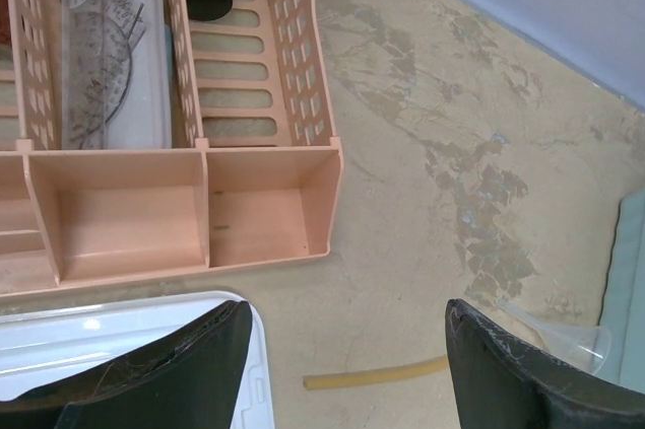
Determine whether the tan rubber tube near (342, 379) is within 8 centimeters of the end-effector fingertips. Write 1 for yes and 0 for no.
0
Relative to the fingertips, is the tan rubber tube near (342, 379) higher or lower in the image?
lower
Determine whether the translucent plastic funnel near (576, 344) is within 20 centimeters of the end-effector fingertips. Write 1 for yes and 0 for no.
0
